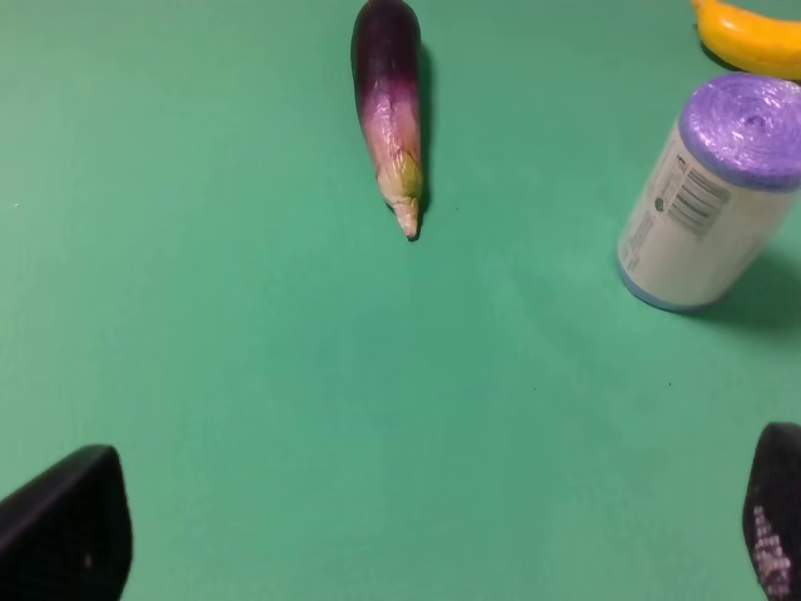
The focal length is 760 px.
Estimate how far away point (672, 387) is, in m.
0.39
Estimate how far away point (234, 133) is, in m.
0.46
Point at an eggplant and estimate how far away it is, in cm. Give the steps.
Position in the image: (384, 44)
Opposite edges: (359, 120), (419, 119)
Apparent span = √((419 − 359)² + (120 − 119)²) = 60 px
Real span ≈ 3.6 cm
Depth = focal length × real span / apparent span = 760 × 3.6 / 60 = 45.6 cm
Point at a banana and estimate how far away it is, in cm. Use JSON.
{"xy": [755, 43], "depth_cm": 49.2}
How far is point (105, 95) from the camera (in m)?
0.47
